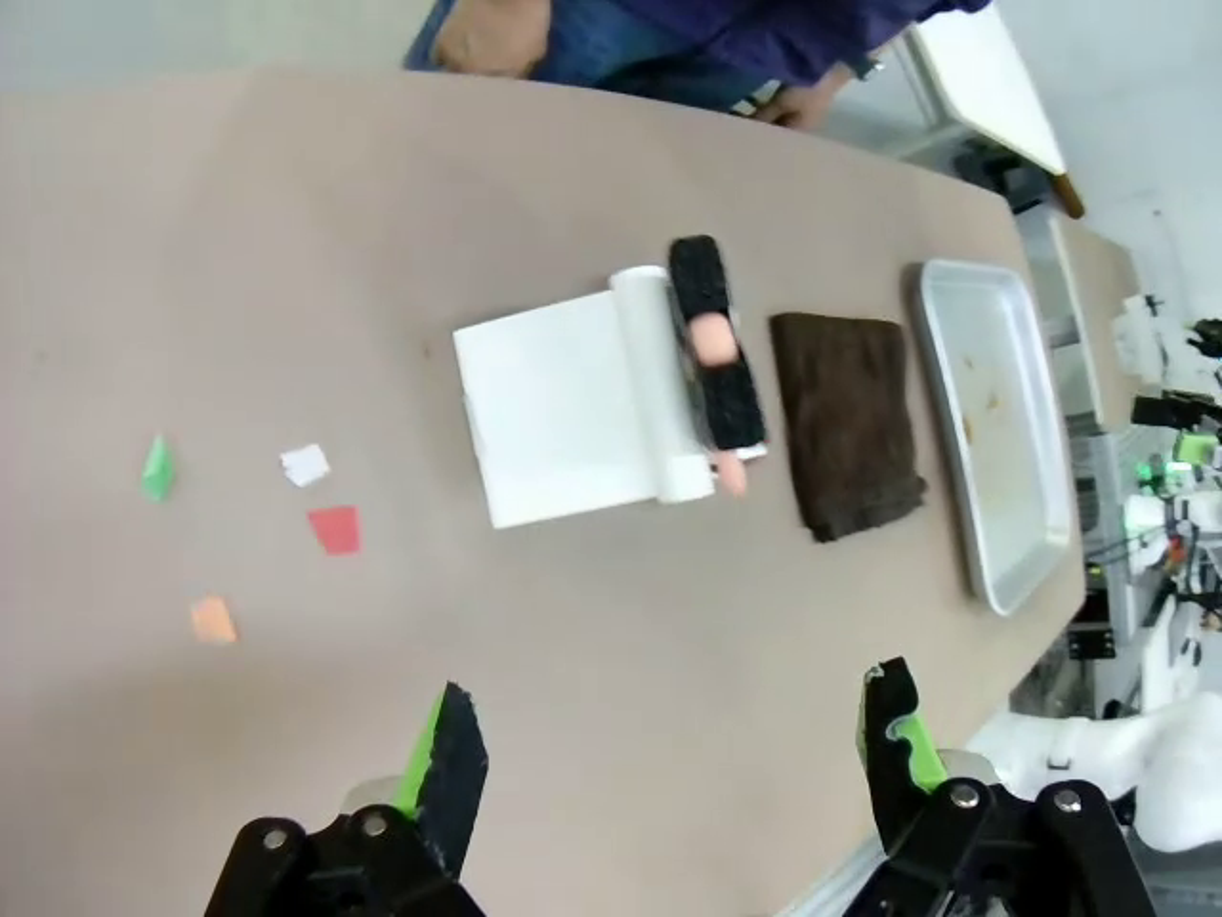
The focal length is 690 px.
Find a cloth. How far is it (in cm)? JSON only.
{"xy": [842, 367], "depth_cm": 51.6}
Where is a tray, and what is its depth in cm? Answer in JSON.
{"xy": [982, 342], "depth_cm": 70.2}
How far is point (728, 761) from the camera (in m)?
0.419
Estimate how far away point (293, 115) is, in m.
0.302
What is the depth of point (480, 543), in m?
0.342
